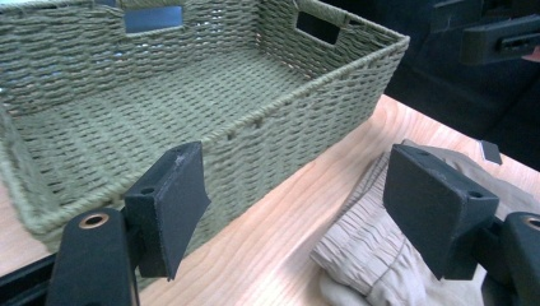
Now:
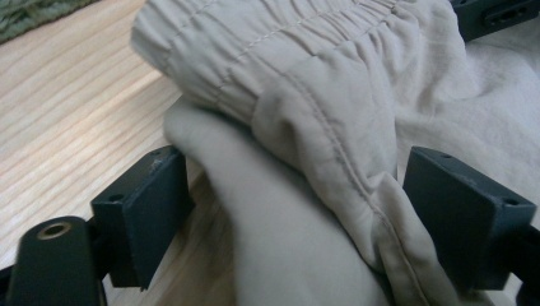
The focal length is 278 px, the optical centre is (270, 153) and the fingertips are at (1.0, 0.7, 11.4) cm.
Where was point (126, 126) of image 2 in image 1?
[288, 281]
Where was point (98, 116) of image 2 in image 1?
[274, 274]
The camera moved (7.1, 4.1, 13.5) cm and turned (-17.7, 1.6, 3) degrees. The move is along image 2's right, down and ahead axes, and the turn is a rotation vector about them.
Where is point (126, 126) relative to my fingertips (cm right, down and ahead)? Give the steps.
Match in image 1: (288, 281)
Lens distortion: small
Corrected for the turn = (288, 281) rotated by (17.7, -1.6, -3) degrees = (283, 186)
Parallax in x = 283 - 126 = 157 px
Pixels from centre = 283 - 270 = 13 px
Depth = (focal length * move right - pixels from centre * move ahead) / parallax = (278 * 7.1 - 13 * 13.5) / 157 = (1973.8 - 175.5) / 157 = 1798.3 / 157 = 11.5 cm
Right of the camera = (x - centre x) * depth / focal length = (126 - 270) * 11.5 / 278 = -6.0 cm
Down from the camera = (y - centre y) * depth / focal length = (126 - 153) * 11.5 / 278 = -1.1 cm
From the fingertips = (right, down, depth) - fingertips = (-6.0, -1.1, 11.5) - (1.0, 0.7, 11.4) = (-7.0, -1.8, 0.1) cm
If I closed now, would that point be between the fingertips? no
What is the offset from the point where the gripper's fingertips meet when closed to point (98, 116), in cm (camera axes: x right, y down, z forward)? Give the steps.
Match in image 1: (274, 274)
Lens distortion: small
Corrected for the turn = (274, 274) rotated by (17.7, -1.6, -3) degrees = (270, 181)
Parallax in x = 270 - 98 = 172 px
Pixels from centre = 270 - 270 = 0 px
Depth = (focal length * move right - pixels from centre * move ahead) / parallax = (278 * 7.1 - 0 * 13.5) / 172 = (1973.8 - 0) / 172 = 1973.8 / 172 = 11.5 cm
Right of the camera = (x - centre x) * depth / focal length = (98 - 270) * 11.5 / 278 = -7.1 cm
Down from the camera = (y - centre y) * depth / focal length = (116 - 153) * 11.5 / 278 = -1.5 cm
From the fingertips = (right, down, depth) - fingertips = (-7.1, -1.5, 11.5) - (1.0, 0.7, 11.4) = (-8.1, -2.2, 0.1) cm
If I closed now, would that point be between the fingertips? no
